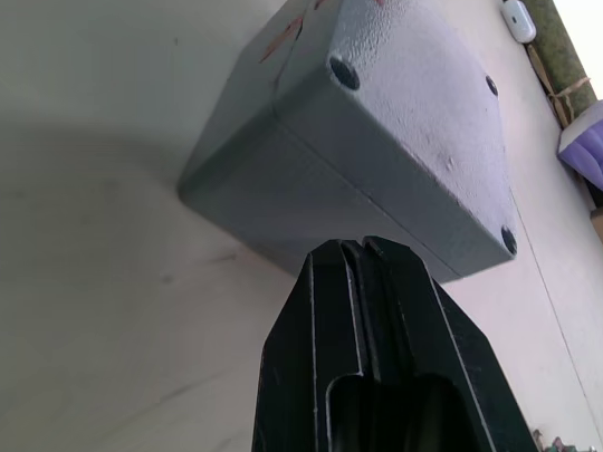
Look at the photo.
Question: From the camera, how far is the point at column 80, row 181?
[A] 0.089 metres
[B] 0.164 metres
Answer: [A]

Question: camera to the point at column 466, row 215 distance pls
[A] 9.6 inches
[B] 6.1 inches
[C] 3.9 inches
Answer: [C]

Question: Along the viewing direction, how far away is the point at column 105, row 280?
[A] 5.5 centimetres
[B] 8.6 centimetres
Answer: [B]

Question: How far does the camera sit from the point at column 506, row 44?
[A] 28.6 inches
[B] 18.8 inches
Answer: [B]

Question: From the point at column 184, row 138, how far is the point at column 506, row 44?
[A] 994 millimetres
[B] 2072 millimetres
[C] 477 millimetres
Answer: [C]

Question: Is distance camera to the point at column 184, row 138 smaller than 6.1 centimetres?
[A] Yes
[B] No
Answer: [B]

